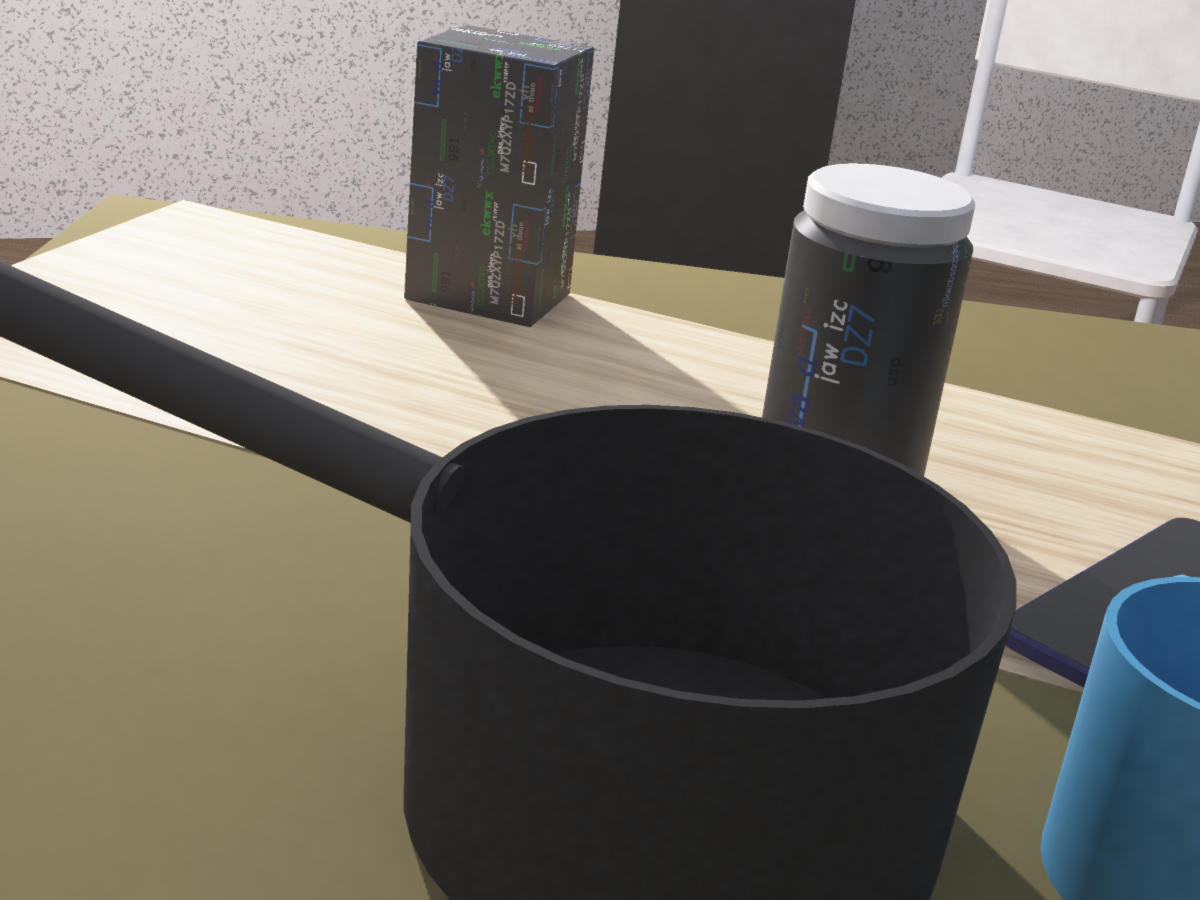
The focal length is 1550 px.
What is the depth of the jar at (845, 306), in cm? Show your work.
Physical size ≈ 7.1 cm
Edges: (782, 293), (955, 331)
Size in pixels = √((955 - 782)² + (331 - 293)²) = 177 px
Distance from the camera = focal length × physical size / size in pixels = 1550 × 7.1 / 177 = 62.2 cm
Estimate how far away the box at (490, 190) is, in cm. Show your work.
Physical size ≈ 14.8 cm
Edges: (478, 315), (507, 32)
Size in pixels = √((507 - 478)² + (315 - 32)²) = 284 px
Distance from the camera = focal length × physical size / size in pixels = 1550 × 14.8 / 284 = 80.8 cm
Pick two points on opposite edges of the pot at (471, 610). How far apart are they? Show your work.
Physical size ≈ 13.5 cm
Edges: (421, 859), (510, 423)
Size in pixels = √((510 - 421)² + (859 - 423)²) = 445 px
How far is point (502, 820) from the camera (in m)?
0.399
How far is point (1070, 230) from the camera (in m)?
2.507
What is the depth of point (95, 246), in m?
0.863
